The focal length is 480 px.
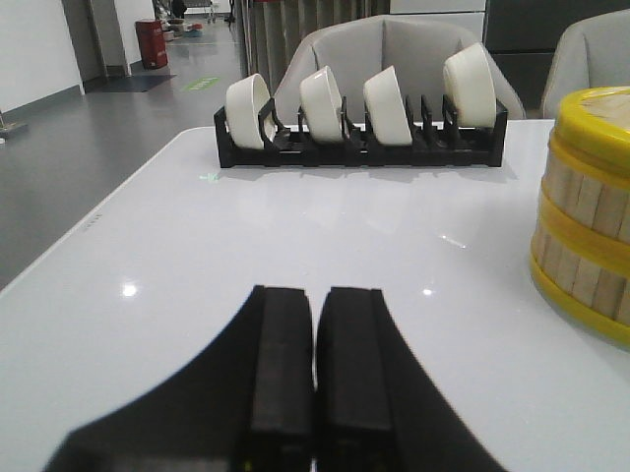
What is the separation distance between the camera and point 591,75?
955 millimetres

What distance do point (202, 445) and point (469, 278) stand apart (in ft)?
1.323

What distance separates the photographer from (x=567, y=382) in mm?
322

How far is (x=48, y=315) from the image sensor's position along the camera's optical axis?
413 mm

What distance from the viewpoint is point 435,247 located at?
0.486 m

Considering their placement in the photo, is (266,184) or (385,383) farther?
(266,184)

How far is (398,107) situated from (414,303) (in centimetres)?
32.3

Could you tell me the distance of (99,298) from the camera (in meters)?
0.431

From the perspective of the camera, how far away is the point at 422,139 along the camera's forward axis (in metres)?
0.716

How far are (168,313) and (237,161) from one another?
339 millimetres

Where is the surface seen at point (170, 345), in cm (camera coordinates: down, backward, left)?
(10.1, -37.1, 11.1)

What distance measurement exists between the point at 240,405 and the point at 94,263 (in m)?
0.465

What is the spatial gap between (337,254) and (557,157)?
0.703ft

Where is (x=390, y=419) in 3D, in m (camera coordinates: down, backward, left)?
(0.031, -0.072, -0.011)

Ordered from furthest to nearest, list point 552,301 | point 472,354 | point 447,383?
point 552,301 > point 472,354 > point 447,383

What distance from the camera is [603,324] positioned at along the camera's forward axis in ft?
1.166

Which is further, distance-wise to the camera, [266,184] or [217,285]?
[266,184]

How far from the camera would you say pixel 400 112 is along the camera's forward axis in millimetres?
646

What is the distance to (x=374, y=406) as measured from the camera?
2.97 inches

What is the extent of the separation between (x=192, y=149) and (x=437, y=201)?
0.416 m

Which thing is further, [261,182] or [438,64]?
[438,64]

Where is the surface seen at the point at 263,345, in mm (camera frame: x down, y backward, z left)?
(25, -90, 10)

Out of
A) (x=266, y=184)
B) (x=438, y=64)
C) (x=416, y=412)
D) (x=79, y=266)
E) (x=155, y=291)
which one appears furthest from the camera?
(x=438, y=64)
